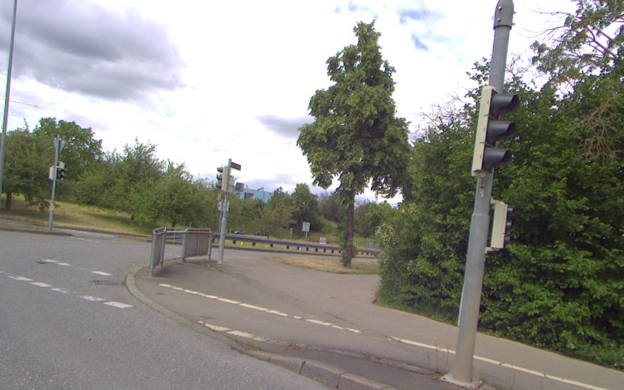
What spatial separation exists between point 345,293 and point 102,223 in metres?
36.0

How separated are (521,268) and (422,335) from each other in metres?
2.66

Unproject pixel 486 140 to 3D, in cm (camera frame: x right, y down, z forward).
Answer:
(177, -53, 473)

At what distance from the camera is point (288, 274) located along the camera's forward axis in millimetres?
16300

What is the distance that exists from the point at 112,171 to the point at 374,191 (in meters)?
31.2

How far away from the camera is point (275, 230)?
71.9 meters

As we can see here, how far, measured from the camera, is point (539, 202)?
877 centimetres

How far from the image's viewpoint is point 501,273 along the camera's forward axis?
363 inches

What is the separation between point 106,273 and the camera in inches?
437

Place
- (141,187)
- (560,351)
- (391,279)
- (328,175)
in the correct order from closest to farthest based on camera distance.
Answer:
(560,351), (391,279), (328,175), (141,187)

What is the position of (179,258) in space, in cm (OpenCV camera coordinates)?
(-479, 223, 1708)

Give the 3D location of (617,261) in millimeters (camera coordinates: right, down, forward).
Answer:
(5415, 1127, 7987)

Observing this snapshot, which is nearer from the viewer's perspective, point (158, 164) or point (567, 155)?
point (567, 155)

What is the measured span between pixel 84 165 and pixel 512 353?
189ft

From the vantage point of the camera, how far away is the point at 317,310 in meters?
9.51

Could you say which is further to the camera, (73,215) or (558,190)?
(73,215)

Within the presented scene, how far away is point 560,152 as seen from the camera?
919 cm

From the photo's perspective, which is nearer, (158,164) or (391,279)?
(391,279)

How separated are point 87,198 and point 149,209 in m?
9.73

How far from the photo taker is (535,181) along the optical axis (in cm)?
886

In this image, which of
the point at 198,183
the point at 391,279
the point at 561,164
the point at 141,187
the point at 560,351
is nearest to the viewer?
the point at 560,351

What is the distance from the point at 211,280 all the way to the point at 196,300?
3.10 metres

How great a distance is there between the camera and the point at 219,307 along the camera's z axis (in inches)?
331
